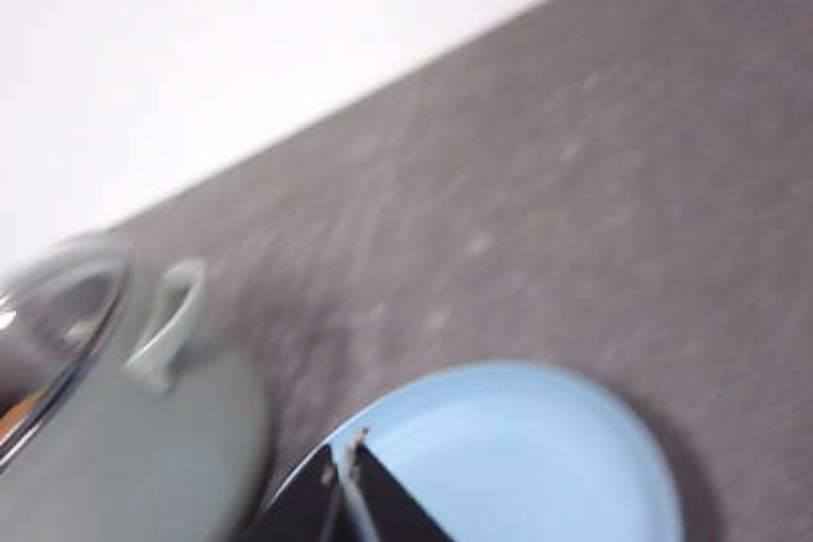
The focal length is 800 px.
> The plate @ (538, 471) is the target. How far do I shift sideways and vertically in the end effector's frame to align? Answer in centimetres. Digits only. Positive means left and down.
(-8.4, 11.4)
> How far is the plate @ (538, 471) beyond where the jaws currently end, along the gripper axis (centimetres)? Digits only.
17.6
